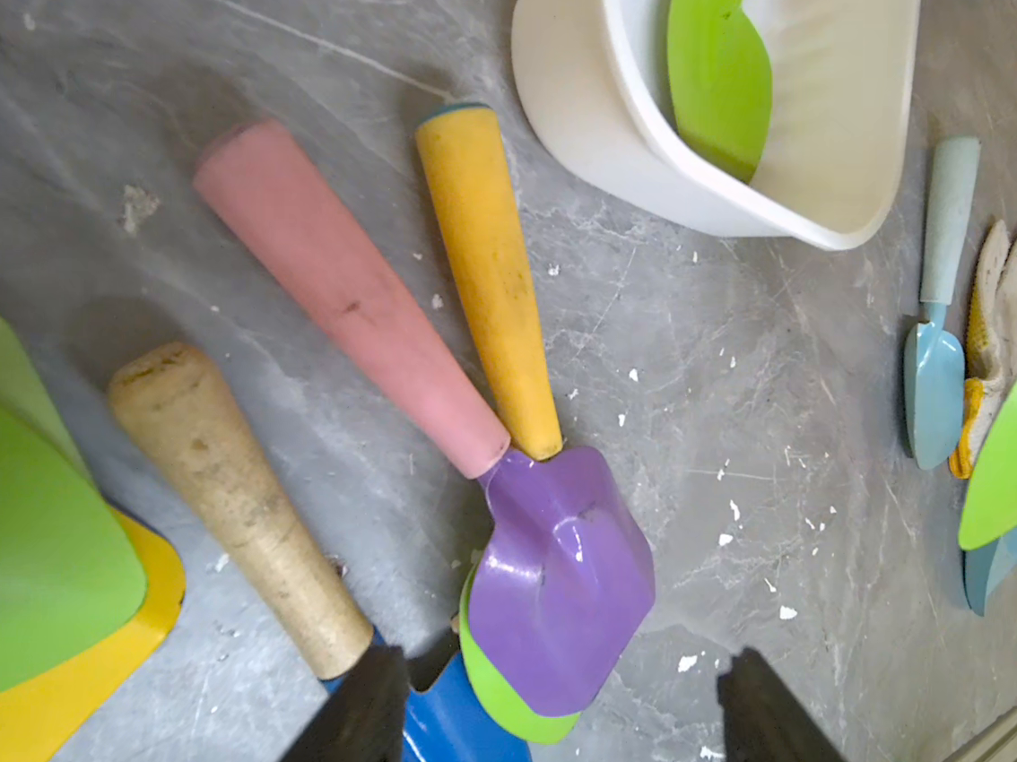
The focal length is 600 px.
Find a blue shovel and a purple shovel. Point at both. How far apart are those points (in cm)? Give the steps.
Blue shovel: pixel (933, 348), depth ≈ 39.2 cm
Purple shovel: pixel (568, 565), depth ≈ 18.7 cm
Offset in the image plane ≈ 25.3 cm
Depth offset = 39.2 - 18.7 = 20.5 cm
Distance = √(offset in the image plane² + depth offset²) = √(25.3² + 20.5²) = 32.6 cm
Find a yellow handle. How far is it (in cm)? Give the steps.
Location: (460, 142)
Edge pixels: (458, 293), (531, 275)
Apparent size = √((531 - 458)² + (293 - 275)²) = 75 px
Real size ≈ 2.2 cm
Depth = focal length · real size / apparent size = 600 · 2.2 / 75 = 17.6 cm
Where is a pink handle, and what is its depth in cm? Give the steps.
Location: (263, 187)
Edge pixels: (325, 330), (393, 270)
Apparent size = √((393 - 325)² + (330 - 270)²) = 91 px
Real size ≈ 2.2 cm
Depth = focal length · real size / apparent size = 600 · 2.2 / 91 = 14.5 cm
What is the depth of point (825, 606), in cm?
33.9
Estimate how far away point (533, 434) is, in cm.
18.3
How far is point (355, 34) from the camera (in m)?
0.176
